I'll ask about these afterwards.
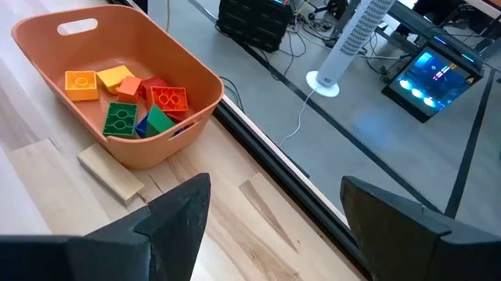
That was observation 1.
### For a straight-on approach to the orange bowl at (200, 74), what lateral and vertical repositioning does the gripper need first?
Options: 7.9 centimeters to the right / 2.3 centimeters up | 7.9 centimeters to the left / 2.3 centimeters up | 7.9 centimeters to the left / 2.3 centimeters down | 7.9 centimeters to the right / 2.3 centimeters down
7.9 centimeters to the left / 2.3 centimeters up

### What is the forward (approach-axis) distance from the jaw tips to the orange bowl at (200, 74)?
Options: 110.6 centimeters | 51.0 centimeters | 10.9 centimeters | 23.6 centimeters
23.6 centimeters

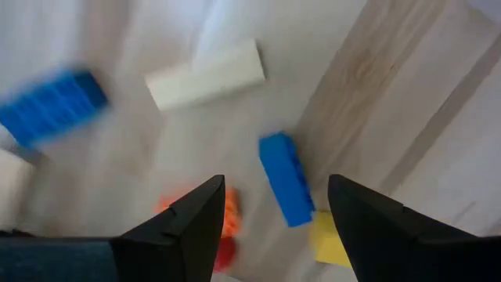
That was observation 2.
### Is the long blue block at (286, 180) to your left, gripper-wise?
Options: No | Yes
No

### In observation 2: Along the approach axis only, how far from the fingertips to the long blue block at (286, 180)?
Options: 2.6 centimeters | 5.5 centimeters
5.5 centimeters

